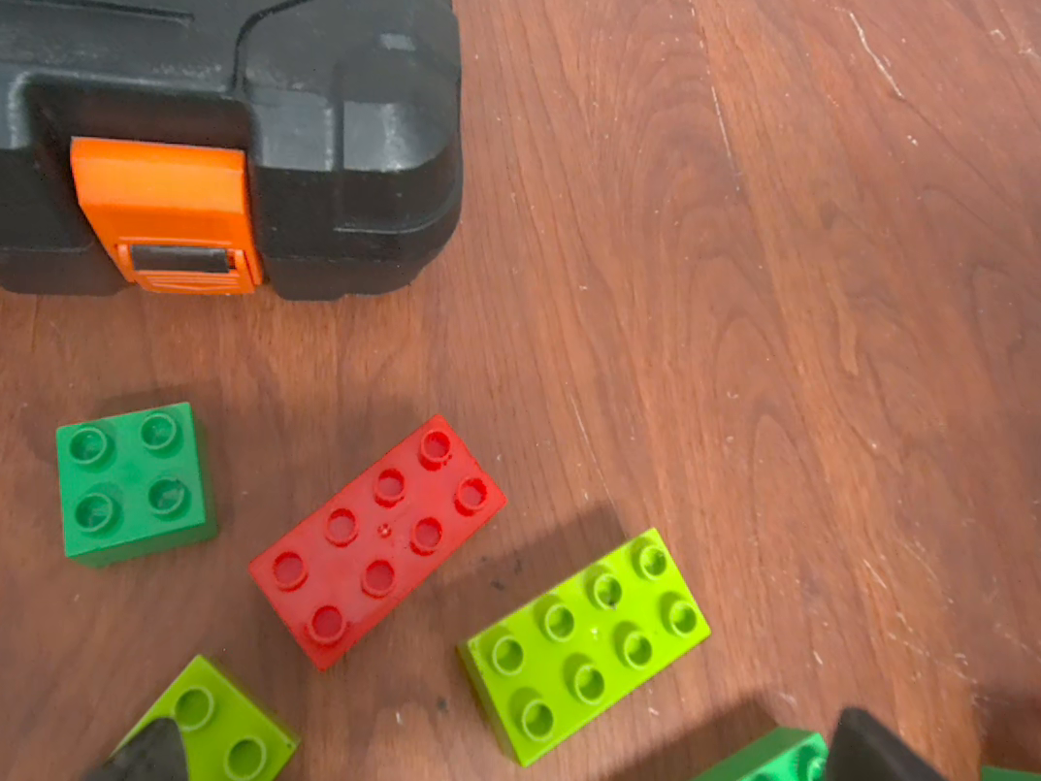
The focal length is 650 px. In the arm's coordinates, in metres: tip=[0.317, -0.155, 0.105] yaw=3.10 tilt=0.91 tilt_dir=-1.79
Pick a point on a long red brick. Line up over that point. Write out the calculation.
Long red brick: at (379, 538)
Where the gripper would land: (436, 708)
Error right in the image ≈ -0.020 m
Error up in the image ≈ 0.039 m
Image right, in the arm's axes = (cos(yaw), sin(yaw)) = (cos(3.10), sin(3.10)) = (-0.999, 0.042)
Image up, in the arm's axes = (-sin(yaw), cos(yaw)) = (-0.042, -0.999)
Move = error right × image right + error up × image up = -0.020 × (-0.999, 0.042) + 0.039 × (-0.042, -0.999) = (0.018, -0.040) m
New position = tip + move = (0.317, -0.155) + (0.018, -0.040) = (0.335, -0.195) m
Distance to move = √(0.018² + (-0.040)²) = 0.044 m
Lined up to begin with (within 0.02 m)? 0.044 ≥ 0.02, so no
